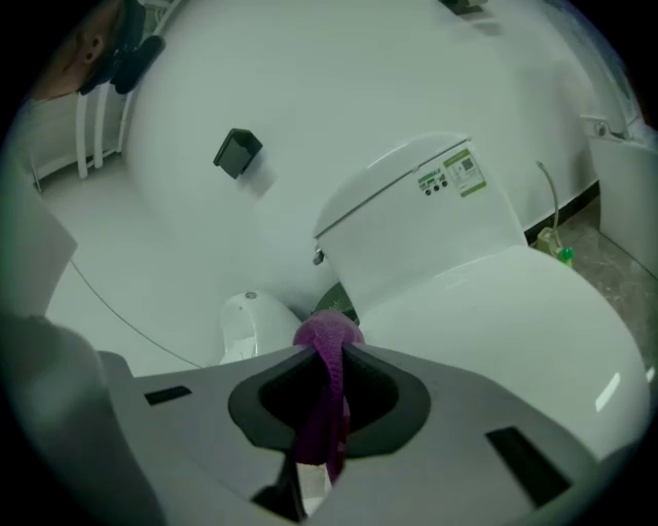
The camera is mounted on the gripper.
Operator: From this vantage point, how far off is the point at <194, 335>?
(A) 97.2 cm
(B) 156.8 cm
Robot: (A)
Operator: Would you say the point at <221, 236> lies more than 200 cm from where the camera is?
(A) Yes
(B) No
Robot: (B)
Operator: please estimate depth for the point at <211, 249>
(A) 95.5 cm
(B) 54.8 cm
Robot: (A)
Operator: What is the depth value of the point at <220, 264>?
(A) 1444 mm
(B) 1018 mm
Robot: (B)
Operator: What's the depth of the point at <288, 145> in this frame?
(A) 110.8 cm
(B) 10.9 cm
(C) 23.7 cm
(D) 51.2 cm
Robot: (D)
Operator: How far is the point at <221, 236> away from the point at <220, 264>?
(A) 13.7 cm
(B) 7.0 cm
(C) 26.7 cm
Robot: (C)
